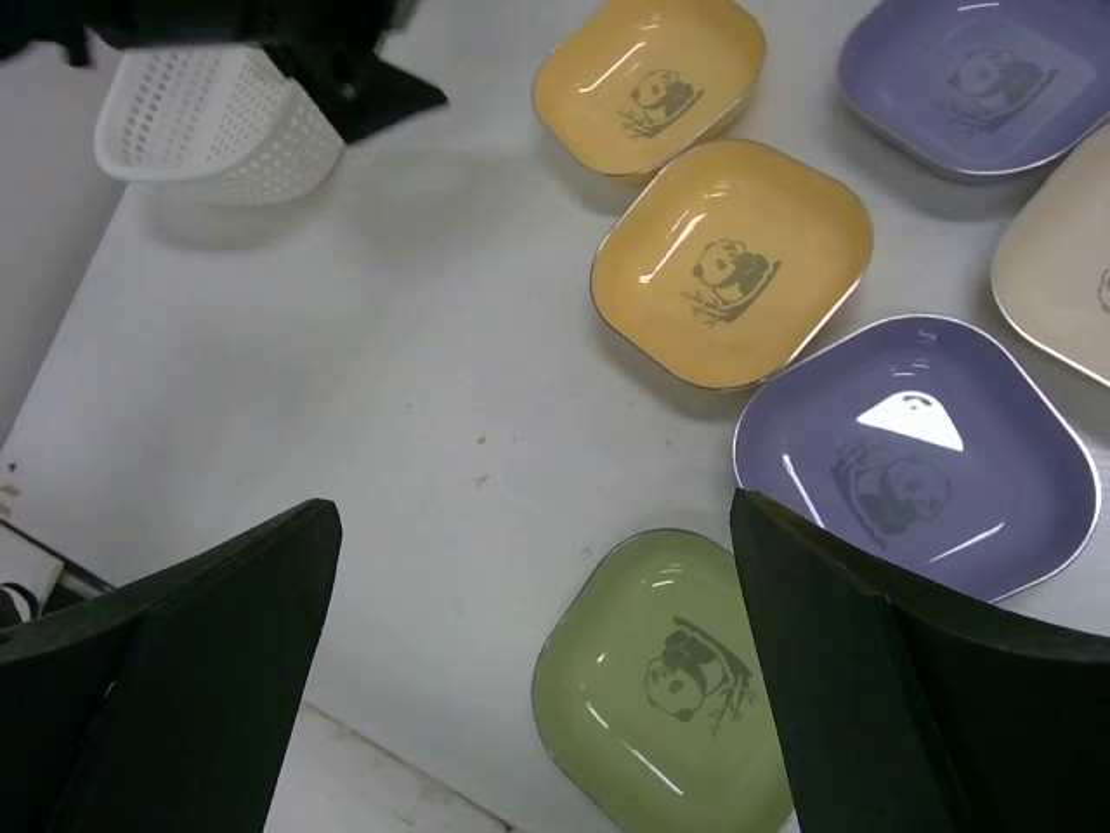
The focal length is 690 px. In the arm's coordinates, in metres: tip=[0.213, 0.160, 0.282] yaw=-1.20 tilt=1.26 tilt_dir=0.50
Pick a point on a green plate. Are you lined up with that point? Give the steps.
Green plate: pixel (685, 686)
Spot straight below the gripper: (732, 609)
Offset right in the picture ≈ -0.029 m
Offset up in the picture ≈ -0.038 m
Picture right, in the arm's axes = (cos(yaw), sin(yaw)) = (cos(-1.20), sin(-1.20)) = (0.362, -0.932)
Picture up, in the arm's axes = (-sin(yaw), cos(yaw)) = (0.932, 0.362)
Move = offset right × picture right + offset up × picture up = -0.029 × (0.362, -0.932) + (-0.038) × (0.932, 0.362) = (-0.046, 0.013) m
New position = tip + move = (0.213, 0.160) + (-0.046, 0.013) = (0.167, 0.173) m
Length of the move = √((-0.046)² + 0.013²) = 0.048 m
Lined up (within 0.02 m)? 0.048 ≥ 0.02, so no
